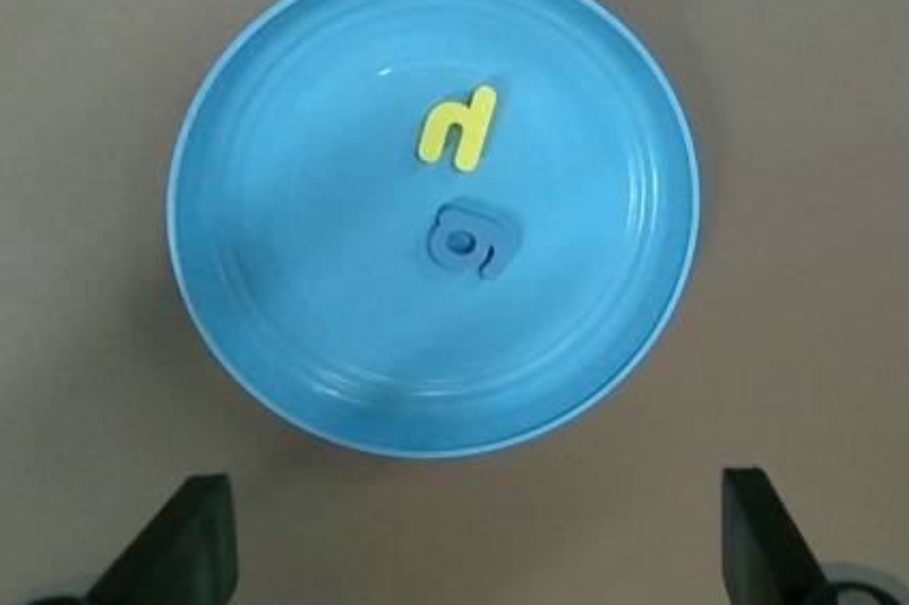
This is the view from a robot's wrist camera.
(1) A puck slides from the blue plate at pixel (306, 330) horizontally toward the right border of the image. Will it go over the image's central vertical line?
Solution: yes
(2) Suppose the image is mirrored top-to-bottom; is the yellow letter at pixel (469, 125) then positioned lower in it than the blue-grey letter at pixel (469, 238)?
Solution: yes
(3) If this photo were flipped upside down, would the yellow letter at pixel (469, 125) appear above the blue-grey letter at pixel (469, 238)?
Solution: no
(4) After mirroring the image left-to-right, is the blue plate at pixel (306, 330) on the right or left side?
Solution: right
